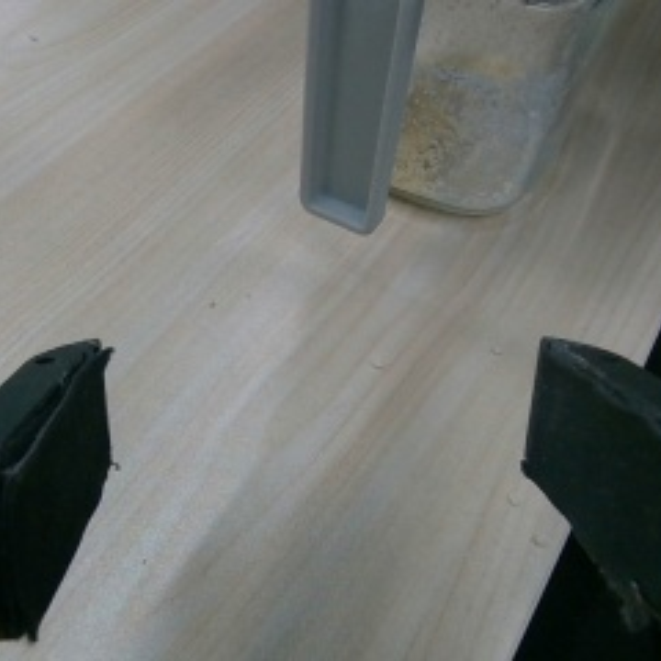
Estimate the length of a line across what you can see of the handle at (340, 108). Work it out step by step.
True size: about 2.2 cm
Endpoints: (306, 103), (401, 119)
Apparent size = sqrt((401 - 306)^2 + (119 - 103)^2) = 96 px
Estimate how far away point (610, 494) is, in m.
0.078
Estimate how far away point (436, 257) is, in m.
0.178
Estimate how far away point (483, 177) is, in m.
0.172
